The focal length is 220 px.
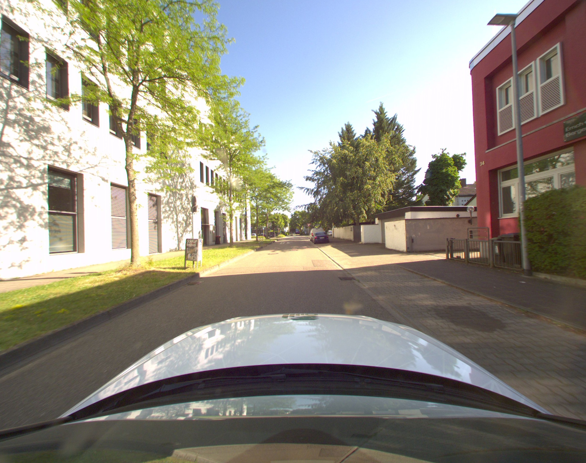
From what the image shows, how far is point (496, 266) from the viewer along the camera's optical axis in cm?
724

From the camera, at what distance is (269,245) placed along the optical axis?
26.6 meters

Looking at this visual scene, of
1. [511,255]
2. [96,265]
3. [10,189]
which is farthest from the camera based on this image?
[96,265]

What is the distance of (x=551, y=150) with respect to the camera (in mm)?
6812

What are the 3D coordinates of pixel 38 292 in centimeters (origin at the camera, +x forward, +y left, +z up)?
(549, 647, -153)

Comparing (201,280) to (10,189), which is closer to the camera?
(201,280)

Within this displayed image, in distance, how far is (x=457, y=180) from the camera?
24.7 m

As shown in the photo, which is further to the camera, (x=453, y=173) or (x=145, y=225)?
(x=453, y=173)

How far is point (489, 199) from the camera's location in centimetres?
886

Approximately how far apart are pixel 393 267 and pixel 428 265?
4.02 ft

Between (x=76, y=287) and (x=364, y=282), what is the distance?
7.86 meters

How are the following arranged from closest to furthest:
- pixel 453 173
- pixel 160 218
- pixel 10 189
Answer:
pixel 10 189, pixel 160 218, pixel 453 173

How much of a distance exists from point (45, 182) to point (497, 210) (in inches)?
728

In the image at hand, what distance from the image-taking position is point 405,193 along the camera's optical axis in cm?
2634

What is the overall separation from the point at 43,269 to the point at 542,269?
17.1m

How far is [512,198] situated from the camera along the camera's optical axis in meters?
8.71

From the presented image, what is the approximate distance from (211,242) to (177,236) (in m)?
7.43

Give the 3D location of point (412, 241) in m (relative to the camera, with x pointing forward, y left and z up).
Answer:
(12.73, -6.72, -0.63)

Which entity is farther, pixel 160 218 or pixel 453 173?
pixel 453 173

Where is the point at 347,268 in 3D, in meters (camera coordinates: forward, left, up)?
(9.00, -2.07, -1.53)

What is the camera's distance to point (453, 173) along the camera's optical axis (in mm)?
24499

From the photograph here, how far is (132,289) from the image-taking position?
5694mm

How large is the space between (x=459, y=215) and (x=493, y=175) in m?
7.11
